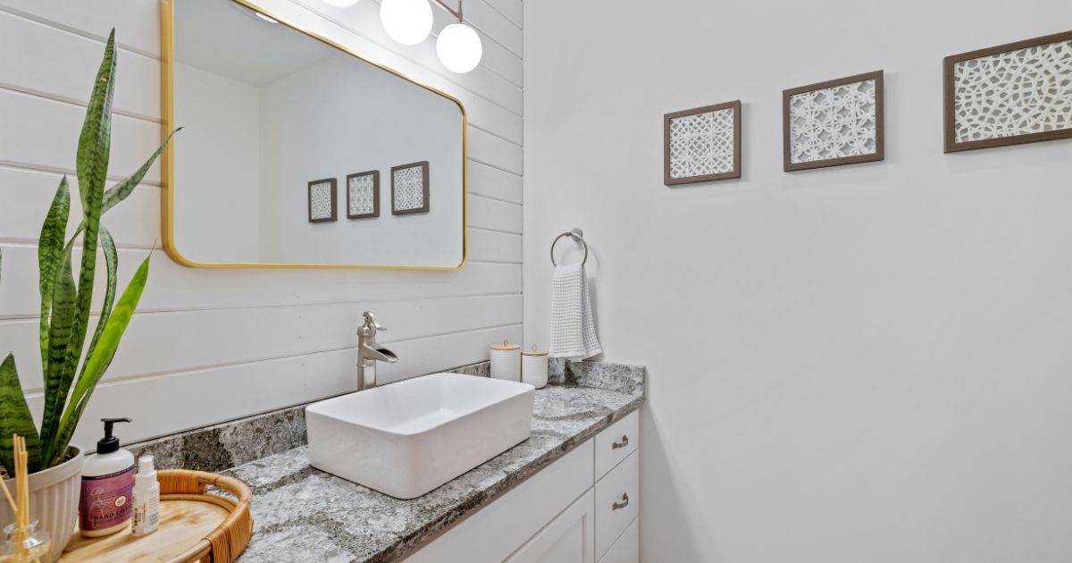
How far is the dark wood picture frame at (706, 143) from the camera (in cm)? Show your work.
Edge pixels: (702, 106), (702, 183)
Real span ≈ 23.3 cm
Apparent span = 183 - 106 = 77 px
Focal length ≈ 510 px
Depth = focal length · real span / apparent span = 510 · 23.3 / 77 = 154.3 cm
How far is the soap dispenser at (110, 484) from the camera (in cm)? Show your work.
Edge pixels: (111, 418), (103, 536)
Real span ≈ 16.9 cm
Apparent span = √((111 - 103)² + (536 - 418)²) = 118 px
Depth = focal length · real span / apparent span = 510 · 16.9 / 118 = 73.0 cm
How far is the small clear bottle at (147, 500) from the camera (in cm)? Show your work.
Edge pixels: (147, 453), (144, 536)
Real span ≈ 11.8 cm
Apparent span = √((147 - 144)² + (536 - 453)²) = 83 px
Depth = focal length · real span / apparent span = 510 · 11.8 / 83 = 72.5 cm
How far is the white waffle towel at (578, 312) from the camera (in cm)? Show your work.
Edge pixels: (578, 264), (574, 360)
Real span ≈ 32.5 cm
Apparent span = √((578 - 574)² + (360 - 264)²) = 96 px
Depth = focal length · real span / apparent span = 510 · 32.5 / 96 = 172.7 cm
